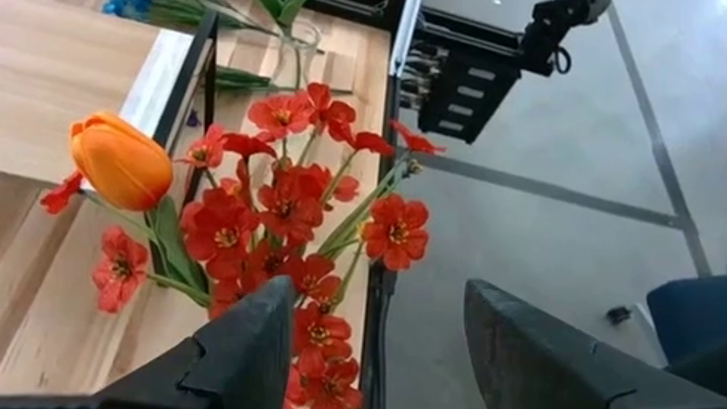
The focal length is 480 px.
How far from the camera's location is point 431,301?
4.873 ft

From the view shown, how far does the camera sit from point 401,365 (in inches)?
53.23

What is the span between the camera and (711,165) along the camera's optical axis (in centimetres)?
225.8

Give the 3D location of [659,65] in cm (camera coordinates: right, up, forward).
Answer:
(156.7, 73.4, 262.5)

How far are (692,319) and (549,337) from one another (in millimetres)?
1246

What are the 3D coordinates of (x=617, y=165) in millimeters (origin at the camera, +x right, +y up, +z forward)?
(1073, 165, 2077)

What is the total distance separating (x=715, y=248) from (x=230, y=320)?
2.363 metres

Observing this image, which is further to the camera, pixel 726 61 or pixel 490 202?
pixel 726 61

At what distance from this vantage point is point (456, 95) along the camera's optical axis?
86.4 cm

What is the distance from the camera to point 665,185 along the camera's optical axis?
208.5 cm

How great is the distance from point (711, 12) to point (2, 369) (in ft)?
12.965

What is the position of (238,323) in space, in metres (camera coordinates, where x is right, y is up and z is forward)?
(-0.021, -0.020, 0.078)

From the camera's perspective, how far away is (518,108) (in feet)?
6.916

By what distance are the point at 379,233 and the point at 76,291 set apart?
1.192ft

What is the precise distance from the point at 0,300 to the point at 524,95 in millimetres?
2121

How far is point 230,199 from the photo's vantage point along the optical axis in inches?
8.91

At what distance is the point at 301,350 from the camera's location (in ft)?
0.726

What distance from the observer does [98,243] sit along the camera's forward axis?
0.469 metres

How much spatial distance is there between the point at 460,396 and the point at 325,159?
100.4 centimetres

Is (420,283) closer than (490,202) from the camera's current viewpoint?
Yes

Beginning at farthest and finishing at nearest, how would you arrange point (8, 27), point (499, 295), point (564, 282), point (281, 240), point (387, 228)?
point (564, 282)
point (8, 27)
point (281, 240)
point (387, 228)
point (499, 295)

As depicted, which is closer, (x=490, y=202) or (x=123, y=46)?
(x=123, y=46)

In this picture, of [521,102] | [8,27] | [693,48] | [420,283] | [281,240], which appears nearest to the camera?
[281,240]
